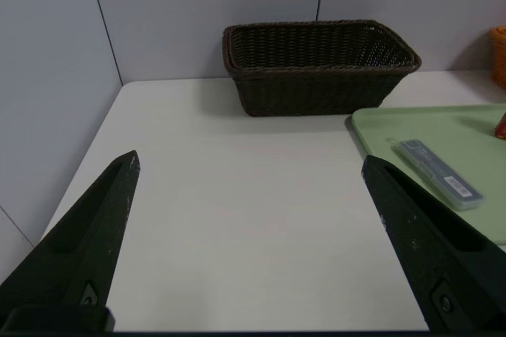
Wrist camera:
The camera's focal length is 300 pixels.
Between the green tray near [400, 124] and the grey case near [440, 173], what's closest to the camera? The grey case.
